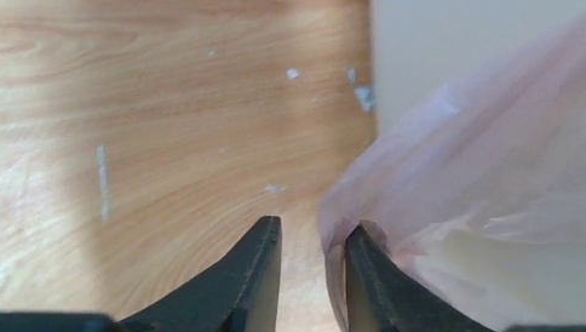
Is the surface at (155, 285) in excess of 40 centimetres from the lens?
No.
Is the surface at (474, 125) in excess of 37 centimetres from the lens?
No.
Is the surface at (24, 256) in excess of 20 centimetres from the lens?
No.
